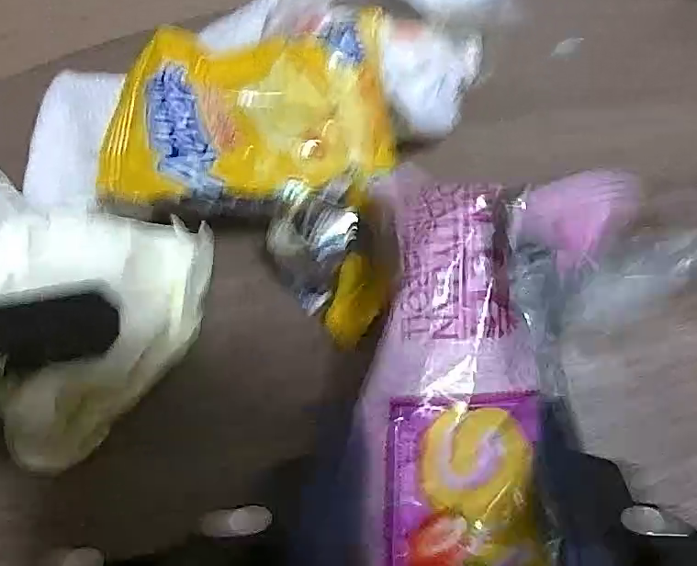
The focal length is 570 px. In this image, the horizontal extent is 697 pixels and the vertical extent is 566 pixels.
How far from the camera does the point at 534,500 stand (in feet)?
0.293

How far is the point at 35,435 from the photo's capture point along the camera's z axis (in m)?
0.127

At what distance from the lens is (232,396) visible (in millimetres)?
143

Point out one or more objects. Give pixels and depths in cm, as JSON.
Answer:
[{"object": "pink wrapper", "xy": [458, 413], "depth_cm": 10.0}]

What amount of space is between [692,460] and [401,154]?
0.140m

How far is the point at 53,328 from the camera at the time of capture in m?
0.117

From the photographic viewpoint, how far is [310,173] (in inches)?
5.92

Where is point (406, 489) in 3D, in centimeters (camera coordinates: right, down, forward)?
(0.9, 3.6, 9.4)

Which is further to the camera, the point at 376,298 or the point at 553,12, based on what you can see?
the point at 553,12

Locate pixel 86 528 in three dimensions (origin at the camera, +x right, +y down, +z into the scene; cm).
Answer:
(-6.8, 6.0, 12.2)

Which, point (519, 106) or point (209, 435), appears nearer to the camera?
point (209, 435)

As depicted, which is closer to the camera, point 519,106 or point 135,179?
point 135,179

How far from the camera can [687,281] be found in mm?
146

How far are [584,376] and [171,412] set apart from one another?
0.108 m

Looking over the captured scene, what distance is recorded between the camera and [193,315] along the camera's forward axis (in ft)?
0.488

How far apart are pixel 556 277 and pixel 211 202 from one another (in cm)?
9.2

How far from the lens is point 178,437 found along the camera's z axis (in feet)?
0.448

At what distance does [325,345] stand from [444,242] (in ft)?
0.157
